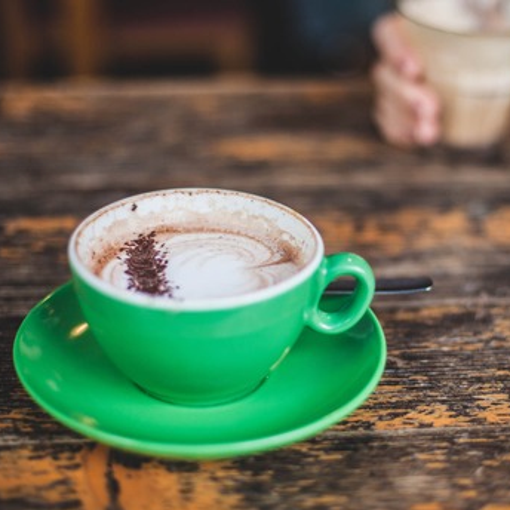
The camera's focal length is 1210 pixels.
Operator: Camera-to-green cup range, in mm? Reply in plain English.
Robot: Approximately 484 millimeters.
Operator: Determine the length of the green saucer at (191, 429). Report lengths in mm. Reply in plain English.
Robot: Around 138 millimeters, longest side.
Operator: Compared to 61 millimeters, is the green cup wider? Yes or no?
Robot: Yes
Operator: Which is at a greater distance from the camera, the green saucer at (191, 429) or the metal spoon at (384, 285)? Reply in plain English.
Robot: My answer is the metal spoon.
